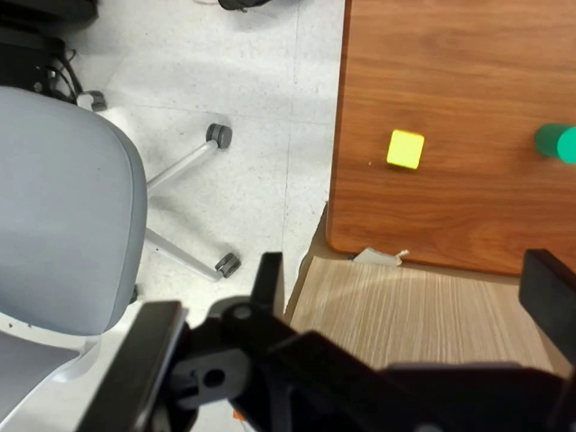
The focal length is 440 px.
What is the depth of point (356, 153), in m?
0.452
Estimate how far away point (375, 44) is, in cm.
42.1
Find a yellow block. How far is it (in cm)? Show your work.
Pixel: (406, 143)
Endpoints: (401, 165), (409, 132)
Size in the image = √((409 - 401)² + (165 - 132)²) = 34 px
Physical size ≈ 3.2 cm
Depth = focal length × physical size / size in the image = 440 × 3.2 / 34 = 41.4 cm
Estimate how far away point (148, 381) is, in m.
0.088
